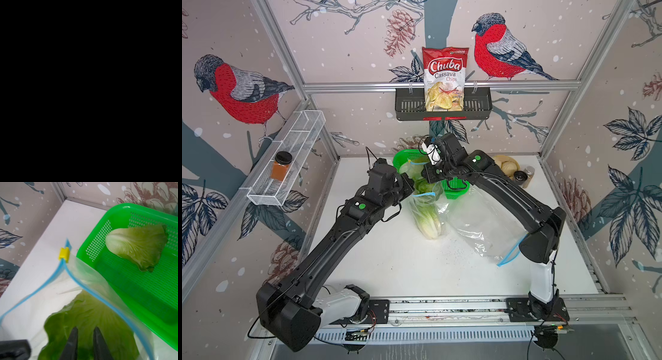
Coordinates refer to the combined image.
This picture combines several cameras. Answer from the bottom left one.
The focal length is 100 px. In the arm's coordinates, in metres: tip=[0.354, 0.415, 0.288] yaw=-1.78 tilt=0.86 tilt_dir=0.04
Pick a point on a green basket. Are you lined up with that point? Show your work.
Green basket: at (175, 293)
Spot straight below the gripper: (108, 319)
Gap right in the picture ≈ 0.203 m
Gap up in the picture ≈ 0.070 m
Picture right, in the arm's axes = (cos(yaw), sin(yaw)) = (cos(-1.78), sin(-1.78)) = (-0.208, -0.978)
Picture up, in the arm's axes = (-sin(yaw), cos(yaw)) = (0.978, -0.208)
Move = gap right · picture right + gap up · picture up = 0.203 · (-0.208, -0.978) + 0.070 · (0.978, -0.208) = (0.026, -0.213) m
Target = tip + move = (0.354, 0.415) + (0.026, -0.213) = (0.380, 0.202) m
Distance to move = √(0.026² + (-0.213)²) = 0.215 m
Lined up (within 0.02 m)? 0.215 ≥ 0.02, so no
